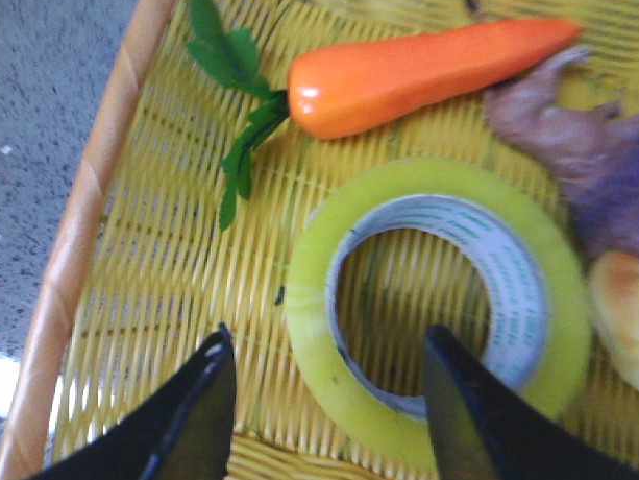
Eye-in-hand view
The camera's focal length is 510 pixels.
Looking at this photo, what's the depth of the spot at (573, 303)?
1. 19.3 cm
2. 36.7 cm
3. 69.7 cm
1

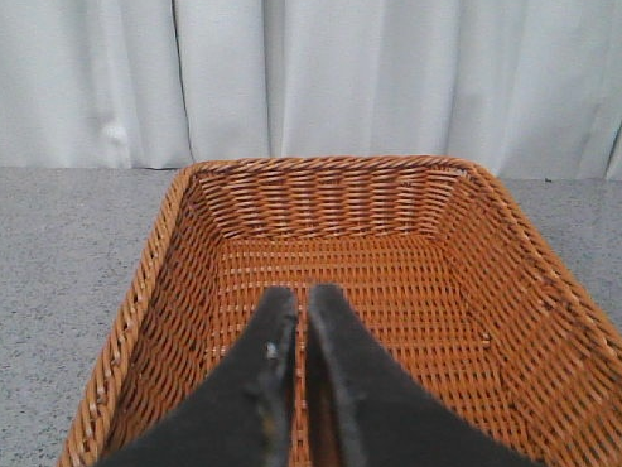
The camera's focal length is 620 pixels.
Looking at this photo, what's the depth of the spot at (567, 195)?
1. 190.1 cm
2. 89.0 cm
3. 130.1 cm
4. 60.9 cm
4

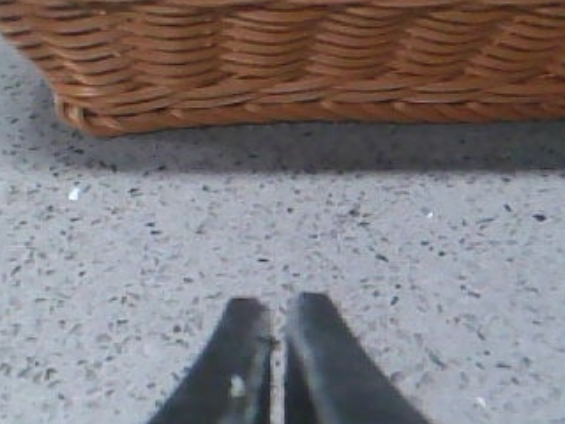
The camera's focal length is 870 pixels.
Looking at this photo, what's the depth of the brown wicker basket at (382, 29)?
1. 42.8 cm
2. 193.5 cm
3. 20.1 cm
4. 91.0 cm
3

